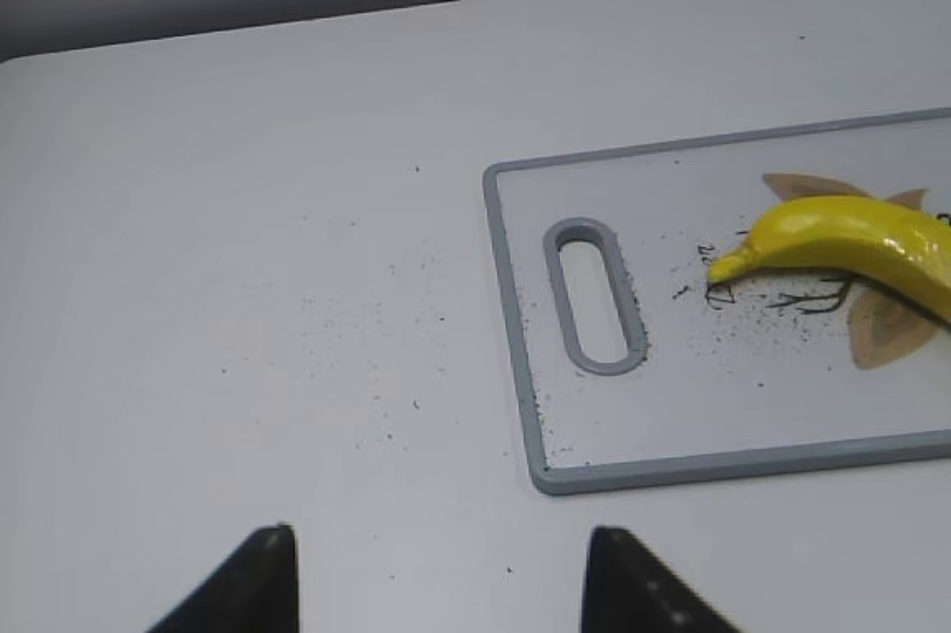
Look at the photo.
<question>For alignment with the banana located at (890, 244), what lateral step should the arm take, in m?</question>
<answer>Right: 0.219 m</answer>
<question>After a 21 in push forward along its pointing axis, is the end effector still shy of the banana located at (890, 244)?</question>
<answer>No</answer>
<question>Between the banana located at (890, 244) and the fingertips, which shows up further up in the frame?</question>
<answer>The banana located at (890, 244)</answer>
